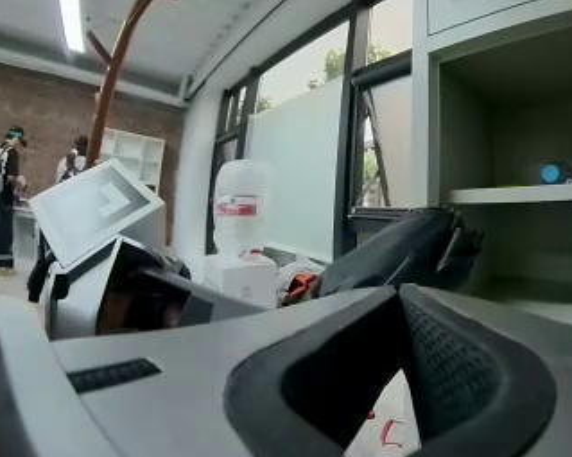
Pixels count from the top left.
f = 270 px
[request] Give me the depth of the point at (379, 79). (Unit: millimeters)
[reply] ~1305 millimeters
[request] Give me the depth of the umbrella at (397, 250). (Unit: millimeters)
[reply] ~165 millimeters
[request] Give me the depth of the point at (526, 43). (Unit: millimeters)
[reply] ~203 millimeters
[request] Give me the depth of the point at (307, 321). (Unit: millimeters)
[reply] ~91 millimeters
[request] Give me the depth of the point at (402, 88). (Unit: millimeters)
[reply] ~1245 millimeters
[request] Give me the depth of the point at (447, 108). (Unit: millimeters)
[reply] ~350 millimeters
